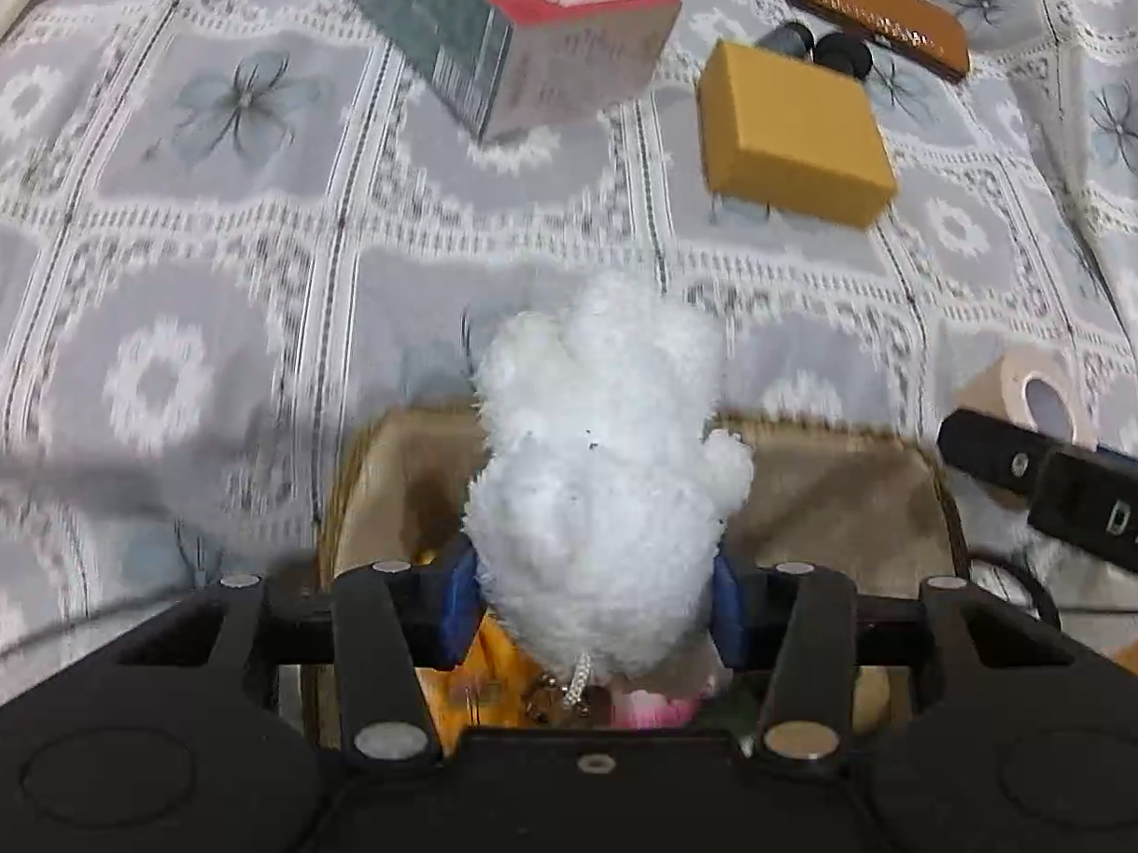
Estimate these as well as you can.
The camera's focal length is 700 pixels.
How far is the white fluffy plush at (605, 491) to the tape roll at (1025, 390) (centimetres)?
~13.5 centimetres
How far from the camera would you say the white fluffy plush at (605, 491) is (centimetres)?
~12.6 centimetres
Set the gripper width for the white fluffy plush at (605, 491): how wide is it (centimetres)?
~5.5 centimetres
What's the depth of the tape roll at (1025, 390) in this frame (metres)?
~0.177 metres
